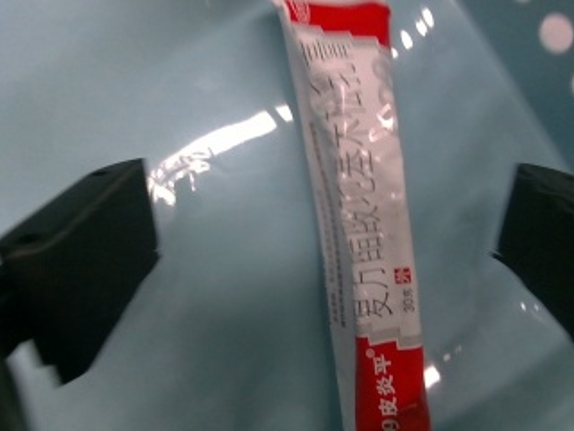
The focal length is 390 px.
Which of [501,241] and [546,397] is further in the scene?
[546,397]

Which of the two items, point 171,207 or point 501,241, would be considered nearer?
point 501,241

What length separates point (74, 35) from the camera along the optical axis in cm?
11.1

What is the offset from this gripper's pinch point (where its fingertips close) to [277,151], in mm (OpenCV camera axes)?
(-11, -13, 3)

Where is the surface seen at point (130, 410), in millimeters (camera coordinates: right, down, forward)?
(-44, 55, 110)

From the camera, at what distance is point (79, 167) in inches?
4.37

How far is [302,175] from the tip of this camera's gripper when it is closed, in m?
0.008

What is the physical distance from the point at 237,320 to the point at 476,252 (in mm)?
71

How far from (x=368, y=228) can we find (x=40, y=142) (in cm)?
9.4

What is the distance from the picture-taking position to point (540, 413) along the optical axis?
0.109 m

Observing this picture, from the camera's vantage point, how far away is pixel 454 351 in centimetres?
10.9

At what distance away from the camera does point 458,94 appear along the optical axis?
110 mm

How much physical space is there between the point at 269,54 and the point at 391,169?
0.050 metres

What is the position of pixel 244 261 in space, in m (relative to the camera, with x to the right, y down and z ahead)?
(-0.012, 0.013, 0.110)

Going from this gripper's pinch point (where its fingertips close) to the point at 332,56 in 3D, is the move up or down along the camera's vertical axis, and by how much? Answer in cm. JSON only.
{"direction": "up", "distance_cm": 3.3}

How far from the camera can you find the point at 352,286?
90 millimetres

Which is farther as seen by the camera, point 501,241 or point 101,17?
point 101,17

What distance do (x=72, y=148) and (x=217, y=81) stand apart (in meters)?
0.045

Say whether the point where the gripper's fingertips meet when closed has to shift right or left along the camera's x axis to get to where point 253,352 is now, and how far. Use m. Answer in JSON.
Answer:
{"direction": "left", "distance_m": 0.018}

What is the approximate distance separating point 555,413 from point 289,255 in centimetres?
9.0

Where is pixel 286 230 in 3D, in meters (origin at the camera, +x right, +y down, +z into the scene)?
(0.000, 0.004, 0.110)

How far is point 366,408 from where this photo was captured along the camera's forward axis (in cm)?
9.1

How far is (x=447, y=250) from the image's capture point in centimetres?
11.0

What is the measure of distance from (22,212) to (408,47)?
4.68 inches

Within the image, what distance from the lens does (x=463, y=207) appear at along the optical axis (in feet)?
0.361
